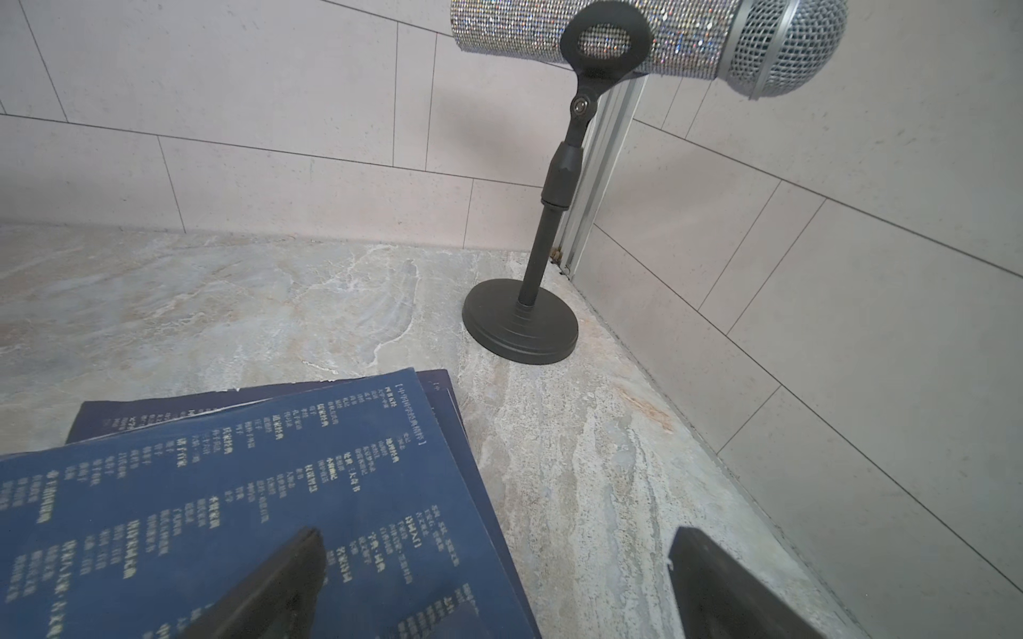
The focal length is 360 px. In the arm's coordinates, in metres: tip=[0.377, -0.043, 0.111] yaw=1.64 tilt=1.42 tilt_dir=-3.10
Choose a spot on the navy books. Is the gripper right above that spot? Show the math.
Navy books: pixel (248, 486)
Going straight down, the gripper lands: below the image
Error right in the image ≈ -0.099 m
Error up in the image ≈ 0.041 m
Image right, in the arm's axes = (cos(yaw), sin(yaw)) = (cos(1.64), sin(1.64)) = (-0.069, 0.998)
Image up, in the arm's axes = (-sin(yaw), cos(yaw)) = (-0.998, -0.069)
Move = error right · image right + error up · image up = -0.099 · (-0.069, 0.998) + 0.041 · (-0.998, -0.069) = (-0.034, -0.102) m
New position = tip + move = (0.377, -0.043) + (-0.034, -0.102) = (0.343, -0.145) m
Distance to move = √((-0.034)² + (-0.102)²) = 0.108 m
Lined up (within 0.02 m)? 0.108 ≥ 0.02, so no
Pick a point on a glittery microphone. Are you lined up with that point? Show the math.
Glittery microphone: pixel (688, 39)
Going straight down, the gripper lands: below the image
Error right in the image ≈ 0.077 m
Error up in the image ≈ 0.190 m
Image right, in the arm's axes = (cos(yaw), sin(yaw)) = (cos(1.64), sin(1.64)) = (-0.069, 0.998)
Image up, in the arm's axes = (-sin(yaw), cos(yaw)) = (-0.998, -0.069)
Move = error right · image right + error up · image up = 0.077 · (-0.069, 0.998) + 0.190 · (-0.998, -0.069) = (-0.195, 0.064) m
New position = tip + move = (0.377, -0.043) + (-0.195, 0.064) = (0.182, 0.021) m
Distance to move = √((-0.195)² + 0.064²) = 0.205 m
Lined up (within 0.02 m)? 0.205 ≥ 0.02, so no
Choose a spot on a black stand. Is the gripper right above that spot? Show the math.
Black stand: pixel (519, 327)
Going straight down, the gripper lands: below the image
Error right in the image ≈ 0.034 m
Error up in the image ≈ 0.224 m
Image right, in the arm's axes = (cos(yaw), sin(yaw)) = (cos(1.64), sin(1.64)) = (-0.069, 0.998)
Image up, in the arm's axes = (-sin(yaw), cos(yaw)) = (-0.998, -0.069)
Move = error right · image right + error up · image up = 0.034 · (-0.069, 0.998) + 0.224 · (-0.998, -0.069) = (-0.226, 0.018) m
New position = tip + move = (0.377, -0.043) + (-0.226, 0.018) = (0.151, -0.025) m
Distance to move = √((-0.226)² + 0.018²) = 0.227 m
Lined up (within 0.02 m)? 0.227 ≥ 0.02, so no
